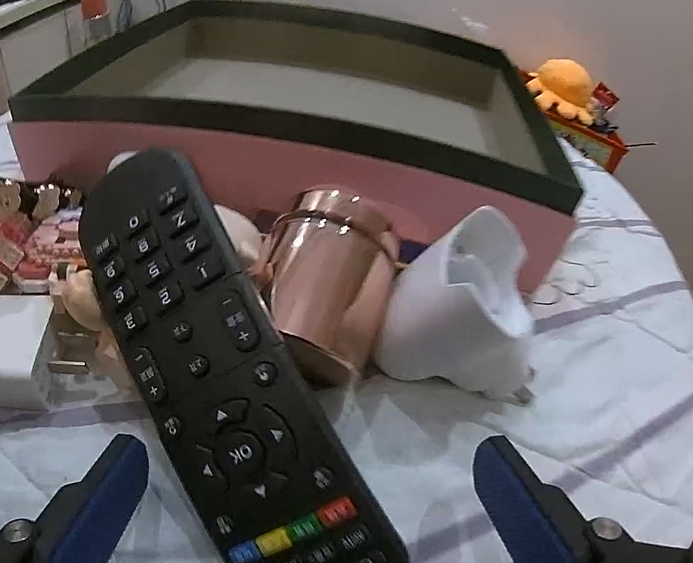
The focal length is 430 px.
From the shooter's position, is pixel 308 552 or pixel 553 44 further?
pixel 553 44

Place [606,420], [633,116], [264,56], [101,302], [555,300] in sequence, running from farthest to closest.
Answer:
[633,116] > [264,56] > [555,300] > [606,420] > [101,302]

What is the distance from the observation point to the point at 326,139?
0.16 metres

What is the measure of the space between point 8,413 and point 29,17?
1.10m

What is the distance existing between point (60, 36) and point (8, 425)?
3.842 ft

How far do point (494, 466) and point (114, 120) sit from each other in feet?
0.65

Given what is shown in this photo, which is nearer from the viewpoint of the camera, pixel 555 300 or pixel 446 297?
pixel 446 297

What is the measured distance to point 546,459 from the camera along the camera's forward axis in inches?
5.36

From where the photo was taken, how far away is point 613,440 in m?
0.14

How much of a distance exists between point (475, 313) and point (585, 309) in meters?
0.12

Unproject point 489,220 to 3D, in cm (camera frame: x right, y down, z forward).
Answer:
(5.1, -2.2, 14.7)

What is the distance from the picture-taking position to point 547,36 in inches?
36.70

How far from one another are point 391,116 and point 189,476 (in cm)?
27.1

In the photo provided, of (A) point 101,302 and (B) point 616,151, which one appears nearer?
(A) point 101,302

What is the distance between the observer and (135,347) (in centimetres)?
10.8

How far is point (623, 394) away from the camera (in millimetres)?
162

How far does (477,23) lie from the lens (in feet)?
2.84

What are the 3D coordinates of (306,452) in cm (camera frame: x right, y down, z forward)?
(-0.9, 4.0, 9.6)

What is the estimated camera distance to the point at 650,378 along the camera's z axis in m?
0.17

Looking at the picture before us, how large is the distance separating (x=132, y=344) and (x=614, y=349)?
0.20m

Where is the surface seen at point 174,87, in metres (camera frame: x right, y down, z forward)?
(-0.128, -0.153, 0.293)

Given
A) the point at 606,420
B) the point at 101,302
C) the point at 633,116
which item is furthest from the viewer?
the point at 633,116

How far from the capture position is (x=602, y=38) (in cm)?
88.7
